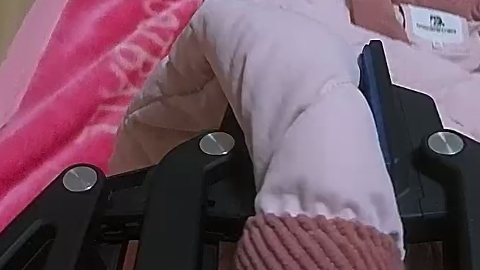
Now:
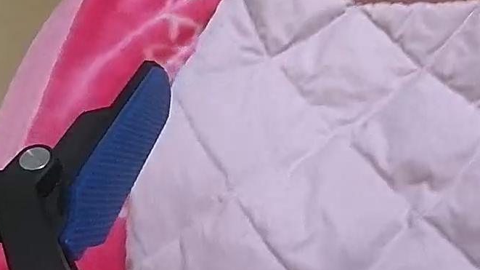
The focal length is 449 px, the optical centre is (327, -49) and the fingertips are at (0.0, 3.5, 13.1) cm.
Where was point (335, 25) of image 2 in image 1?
[303, 3]
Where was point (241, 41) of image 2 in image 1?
[224, 7]
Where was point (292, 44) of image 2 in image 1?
[268, 9]
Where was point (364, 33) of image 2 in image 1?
[327, 13]
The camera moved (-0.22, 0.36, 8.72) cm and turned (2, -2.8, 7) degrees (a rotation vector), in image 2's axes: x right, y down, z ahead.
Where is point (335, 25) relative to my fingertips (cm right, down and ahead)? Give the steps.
Same point in image 1: (303, 3)
Lens distortion: small
Without the rotation = (303, 3) rotated by (-2, 2.8, -7) degrees = (332, 20)
Parallax in y = 20 - 25 = -5 px, too small to triangulate
Estimated depth ≈ 31.6 cm
Right of the camera = (x - centre x) * depth / focal length = (335 - 327) * 31.6 / 449 = 0.6 cm
Down from the camera = (y - centre y) * depth / focal length = (25 - (-49)) * 31.6 / 449 = 5.2 cm
From the fingertips = (right, down, depth) - fingertips = (0.6, 5.2, 31.6) - (0.0, 3.5, 13.1) = (0.6, 1.7, 18.5) cm
If I closed now, would that point be between the fingertips? no
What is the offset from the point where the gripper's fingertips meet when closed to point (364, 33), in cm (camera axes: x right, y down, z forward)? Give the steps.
Same point in image 1: (327, 13)
Lens distortion: small
Without the rotation = (327, 13) rotated by (-2, 2.8, -7) degrees = (358, 27)
Parallax in x = 358 - 364 = -6 px, too small to triangulate
Estimated depth ≈ 31.6 cm
Right of the camera = (x - centre x) * depth / focal length = (364 - 327) * 31.6 / 449 = 2.6 cm
Down from the camera = (y - centre y) * depth / focal length = (33 - (-49)) * 31.6 / 449 = 5.8 cm
From the fingertips = (right, down, depth) - fingertips = (2.6, 5.8, 31.6) - (0.0, 3.5, 13.1) = (2.6, 2.3, 18.5) cm
If I closed now, would that point be between the fingertips? no
